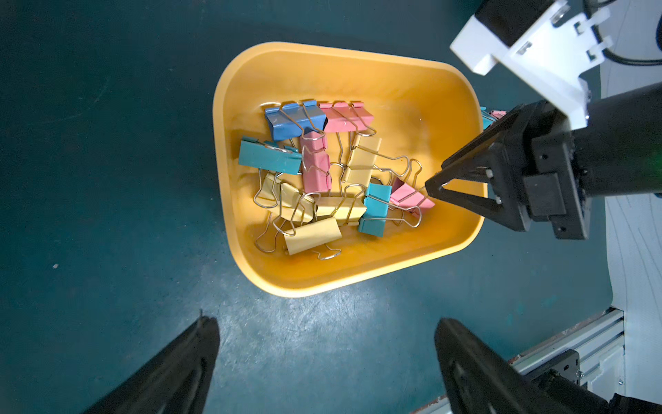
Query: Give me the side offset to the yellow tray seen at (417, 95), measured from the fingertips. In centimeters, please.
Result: 9.6 centimeters to the right
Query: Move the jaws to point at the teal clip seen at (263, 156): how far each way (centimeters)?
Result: 5.3 centimeters to the left, then 3.3 centimeters up
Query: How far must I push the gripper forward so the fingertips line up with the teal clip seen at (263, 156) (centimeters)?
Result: 12.3 centimeters
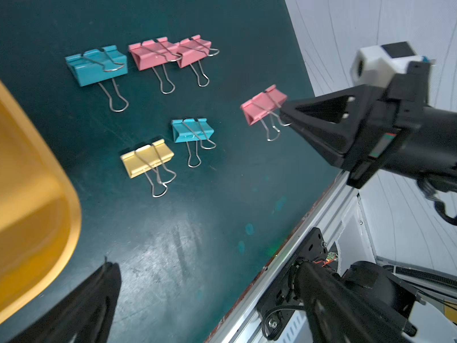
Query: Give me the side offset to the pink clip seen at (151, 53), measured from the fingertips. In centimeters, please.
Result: 6.7 centimeters to the left
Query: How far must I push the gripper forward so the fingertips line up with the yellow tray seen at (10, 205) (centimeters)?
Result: 6.6 centimeters
